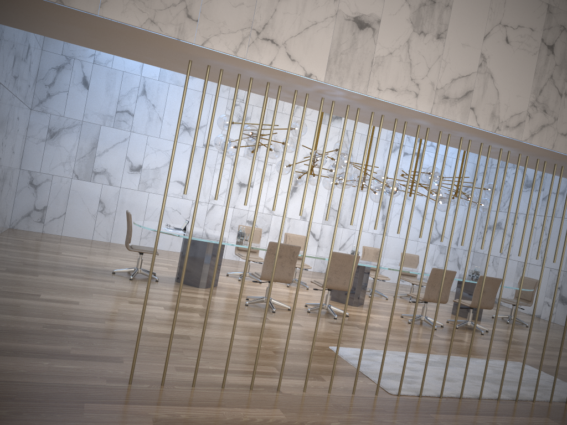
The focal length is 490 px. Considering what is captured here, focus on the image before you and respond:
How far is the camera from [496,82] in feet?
14.0

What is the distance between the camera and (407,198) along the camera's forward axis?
13.5m

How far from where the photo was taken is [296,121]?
8186 mm

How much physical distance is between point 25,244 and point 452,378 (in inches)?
288

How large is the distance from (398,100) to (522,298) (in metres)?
8.30

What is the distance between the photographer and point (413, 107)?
4008mm

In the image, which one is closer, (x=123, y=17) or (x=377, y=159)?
(x=123, y=17)

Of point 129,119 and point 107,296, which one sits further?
point 129,119

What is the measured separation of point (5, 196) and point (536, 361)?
30.6ft

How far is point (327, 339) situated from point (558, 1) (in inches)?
170

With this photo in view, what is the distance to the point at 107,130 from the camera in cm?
1068

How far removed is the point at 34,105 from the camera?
33.3 feet

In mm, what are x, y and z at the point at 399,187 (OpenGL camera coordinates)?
(2015, 428, -8528)

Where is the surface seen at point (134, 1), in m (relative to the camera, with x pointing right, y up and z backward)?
(-0.98, 1.38, -3.21)

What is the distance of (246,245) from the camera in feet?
24.2

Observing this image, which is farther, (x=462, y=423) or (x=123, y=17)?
(x=462, y=423)

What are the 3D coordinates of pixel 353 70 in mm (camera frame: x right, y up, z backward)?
(542, 1102, -3796)

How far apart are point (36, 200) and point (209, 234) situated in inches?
183

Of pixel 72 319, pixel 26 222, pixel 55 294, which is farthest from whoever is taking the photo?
pixel 26 222

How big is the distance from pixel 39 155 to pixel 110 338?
7.08 metres

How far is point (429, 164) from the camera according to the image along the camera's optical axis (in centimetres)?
1363

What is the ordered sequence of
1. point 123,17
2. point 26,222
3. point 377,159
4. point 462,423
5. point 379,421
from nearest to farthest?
point 123,17 → point 379,421 → point 462,423 → point 26,222 → point 377,159

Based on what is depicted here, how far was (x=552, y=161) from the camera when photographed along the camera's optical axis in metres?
5.10
